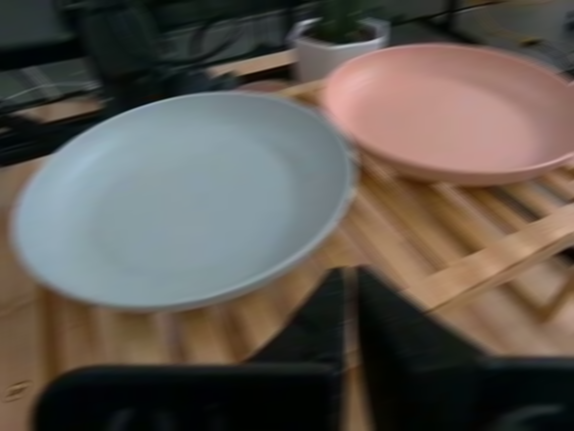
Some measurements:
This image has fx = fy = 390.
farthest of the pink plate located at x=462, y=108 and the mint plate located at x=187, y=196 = the pink plate
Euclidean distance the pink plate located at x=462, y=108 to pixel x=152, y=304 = 0.273 m
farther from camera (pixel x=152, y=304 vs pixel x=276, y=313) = pixel x=276, y=313
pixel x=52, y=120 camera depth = 0.705 m
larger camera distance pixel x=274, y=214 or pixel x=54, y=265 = pixel x=274, y=214
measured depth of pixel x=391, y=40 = 3.072 m
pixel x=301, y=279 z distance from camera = 0.210 m
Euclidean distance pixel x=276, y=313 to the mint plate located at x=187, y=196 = 0.104 m
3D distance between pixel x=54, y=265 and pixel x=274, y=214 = 0.117 m
